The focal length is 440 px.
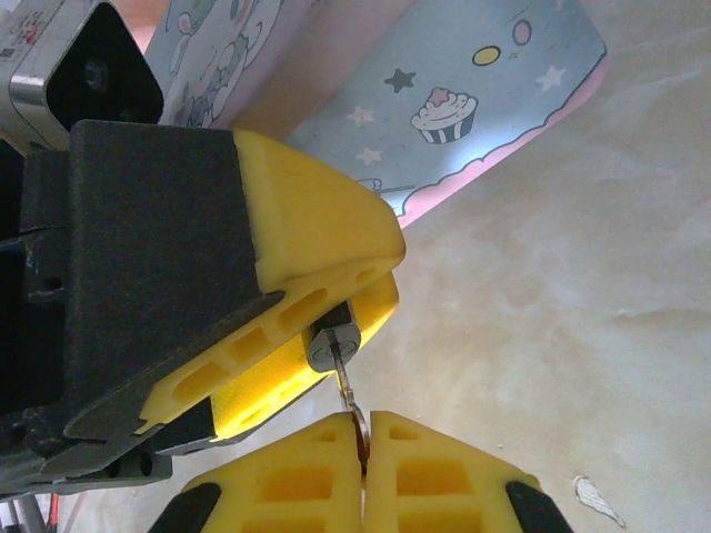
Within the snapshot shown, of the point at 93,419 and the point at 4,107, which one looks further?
the point at 4,107

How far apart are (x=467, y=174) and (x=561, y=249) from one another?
0.035 m

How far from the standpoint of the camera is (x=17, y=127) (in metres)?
0.117

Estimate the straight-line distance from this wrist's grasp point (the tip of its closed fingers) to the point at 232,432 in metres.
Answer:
0.044

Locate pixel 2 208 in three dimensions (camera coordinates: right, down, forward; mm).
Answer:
(-69, -12, 84)

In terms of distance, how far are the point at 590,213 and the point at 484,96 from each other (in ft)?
0.150

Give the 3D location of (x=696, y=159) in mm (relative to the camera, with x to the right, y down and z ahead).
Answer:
(86, -28, 109)

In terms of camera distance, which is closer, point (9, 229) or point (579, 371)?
point (9, 229)

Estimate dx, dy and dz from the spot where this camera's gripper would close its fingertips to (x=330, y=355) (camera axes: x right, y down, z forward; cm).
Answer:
(-0.7, -1.4, 1.6)

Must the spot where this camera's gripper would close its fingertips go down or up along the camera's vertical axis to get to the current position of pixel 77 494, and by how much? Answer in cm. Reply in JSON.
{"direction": "down", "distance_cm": 13.3}

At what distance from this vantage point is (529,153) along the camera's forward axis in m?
0.141

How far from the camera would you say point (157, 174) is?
0.268 ft

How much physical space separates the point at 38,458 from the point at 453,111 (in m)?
0.114

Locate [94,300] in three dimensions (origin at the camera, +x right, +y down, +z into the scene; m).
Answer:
(-0.043, 0.005, 0.072)

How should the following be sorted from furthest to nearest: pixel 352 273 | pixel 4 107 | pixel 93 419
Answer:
1. pixel 4 107
2. pixel 352 273
3. pixel 93 419

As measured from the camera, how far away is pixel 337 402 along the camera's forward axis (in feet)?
0.558

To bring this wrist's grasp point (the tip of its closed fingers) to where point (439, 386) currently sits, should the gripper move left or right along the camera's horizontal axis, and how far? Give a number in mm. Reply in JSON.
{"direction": "right", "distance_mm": 27}

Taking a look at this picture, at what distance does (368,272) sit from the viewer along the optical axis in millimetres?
93

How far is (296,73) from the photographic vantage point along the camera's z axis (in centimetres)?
10.2

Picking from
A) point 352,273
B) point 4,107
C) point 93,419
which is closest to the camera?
point 93,419

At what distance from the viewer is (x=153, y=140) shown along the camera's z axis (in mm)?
85

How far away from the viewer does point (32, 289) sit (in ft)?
0.262

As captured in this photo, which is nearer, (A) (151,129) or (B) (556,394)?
(A) (151,129)

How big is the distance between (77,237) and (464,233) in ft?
0.374

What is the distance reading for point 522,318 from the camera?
0.129 meters
